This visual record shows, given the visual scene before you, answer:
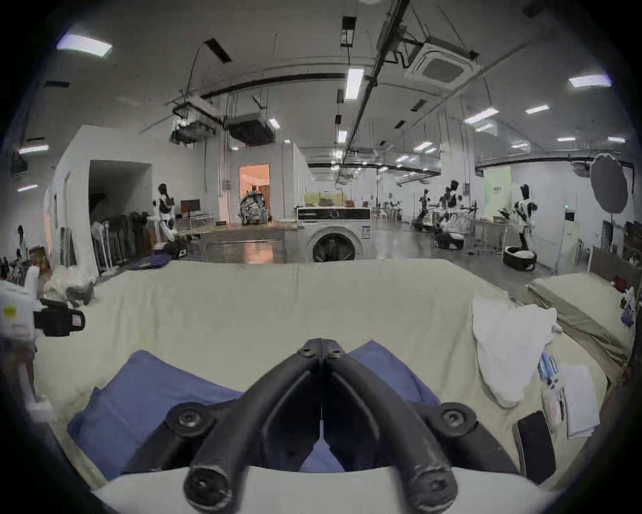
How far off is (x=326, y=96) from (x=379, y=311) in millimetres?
7852

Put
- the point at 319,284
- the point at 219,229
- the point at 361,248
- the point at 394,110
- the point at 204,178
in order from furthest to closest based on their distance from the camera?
the point at 394,110 > the point at 204,178 > the point at 361,248 > the point at 219,229 > the point at 319,284

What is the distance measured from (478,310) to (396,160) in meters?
8.579

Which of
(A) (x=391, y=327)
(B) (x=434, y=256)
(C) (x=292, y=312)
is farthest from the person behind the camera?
(B) (x=434, y=256)

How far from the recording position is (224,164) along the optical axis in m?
5.472

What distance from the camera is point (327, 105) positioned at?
20.204 feet

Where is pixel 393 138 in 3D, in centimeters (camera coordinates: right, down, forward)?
(320.5, -524.8, 696.1)

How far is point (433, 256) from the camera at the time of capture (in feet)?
10.800

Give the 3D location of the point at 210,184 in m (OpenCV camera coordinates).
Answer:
(-3.637, -2.386, 5.282)

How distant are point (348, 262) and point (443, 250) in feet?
12.276

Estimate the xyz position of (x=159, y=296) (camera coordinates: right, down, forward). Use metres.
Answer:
(-0.631, 0.154, 0.559)

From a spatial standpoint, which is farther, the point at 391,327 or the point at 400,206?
the point at 400,206

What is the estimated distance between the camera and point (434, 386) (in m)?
0.255

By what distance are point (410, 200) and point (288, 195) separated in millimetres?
4757

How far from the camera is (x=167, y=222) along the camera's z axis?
116.99 inches

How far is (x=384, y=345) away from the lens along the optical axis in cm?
38.6

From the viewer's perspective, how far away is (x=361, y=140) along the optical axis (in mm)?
7234

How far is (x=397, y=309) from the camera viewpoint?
525 millimetres

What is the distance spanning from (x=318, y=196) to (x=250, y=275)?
7126 millimetres

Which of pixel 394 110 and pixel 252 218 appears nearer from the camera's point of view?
pixel 252 218

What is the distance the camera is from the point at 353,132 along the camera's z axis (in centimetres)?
609.1

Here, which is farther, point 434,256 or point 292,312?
point 434,256

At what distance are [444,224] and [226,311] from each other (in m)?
4.542
